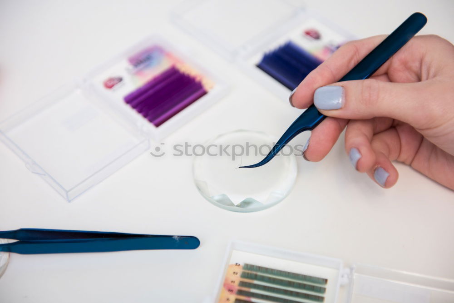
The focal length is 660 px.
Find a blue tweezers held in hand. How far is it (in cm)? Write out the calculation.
Position in the image: (353, 74)
Opposite edges: (240, 166), (424, 15)
Apparent size = √((424 − 240)² + (166 − 15)²) = 238 px
True size ≈ 11.9 cm
Distance = focal length × true size / apparent size = 660 × 11.9 / 238 = 33.0 cm
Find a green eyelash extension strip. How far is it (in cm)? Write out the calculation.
Position in the image: (284, 274)
Opposite edges: (243, 266), (327, 281)
Apparent size = √((327 − 243)² + (281 − 266)²) = 85 px
True size ≈ 4.0 cm
Distance = focal length × true size / apparent size = 660 × 4.0 / 85 = 31.1 cm
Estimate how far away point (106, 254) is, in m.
0.318
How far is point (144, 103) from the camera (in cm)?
36.6
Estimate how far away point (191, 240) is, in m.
0.314
